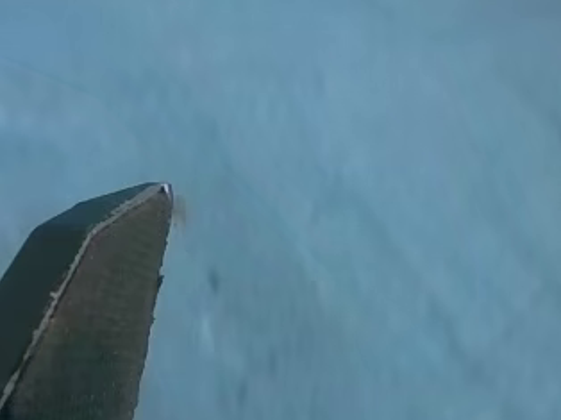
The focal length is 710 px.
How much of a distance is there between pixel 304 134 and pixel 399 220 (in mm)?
42

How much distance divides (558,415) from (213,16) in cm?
17.0

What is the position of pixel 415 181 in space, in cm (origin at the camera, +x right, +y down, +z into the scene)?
(4.8, -1.0, 24.7)

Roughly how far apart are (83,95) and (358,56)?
4.91 inches

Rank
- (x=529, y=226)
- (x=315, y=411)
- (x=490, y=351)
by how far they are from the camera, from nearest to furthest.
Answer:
(x=315, y=411)
(x=490, y=351)
(x=529, y=226)

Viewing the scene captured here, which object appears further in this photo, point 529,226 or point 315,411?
point 529,226

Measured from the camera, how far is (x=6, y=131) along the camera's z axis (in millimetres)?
166

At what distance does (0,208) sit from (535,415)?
0.161m

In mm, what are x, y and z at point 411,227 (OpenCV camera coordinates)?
(43, 6, 231)

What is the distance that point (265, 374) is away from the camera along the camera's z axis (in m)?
0.170

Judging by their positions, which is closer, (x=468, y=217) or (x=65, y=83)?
(x=65, y=83)

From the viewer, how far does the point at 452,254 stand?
9.27 inches

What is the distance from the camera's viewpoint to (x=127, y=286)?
0.306 feet

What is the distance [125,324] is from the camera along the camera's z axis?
0.093m

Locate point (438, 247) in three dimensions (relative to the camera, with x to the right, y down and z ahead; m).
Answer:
(0.053, 0.012, 0.234)

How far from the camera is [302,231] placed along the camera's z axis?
20.3 centimetres

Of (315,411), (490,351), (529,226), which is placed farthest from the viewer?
(529,226)

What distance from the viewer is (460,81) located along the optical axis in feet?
1.012

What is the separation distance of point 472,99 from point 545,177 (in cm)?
4.7

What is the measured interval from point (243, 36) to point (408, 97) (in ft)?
0.248

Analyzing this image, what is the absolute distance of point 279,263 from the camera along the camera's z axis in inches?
7.53

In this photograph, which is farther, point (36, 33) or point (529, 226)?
point (529, 226)

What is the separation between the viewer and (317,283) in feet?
0.640
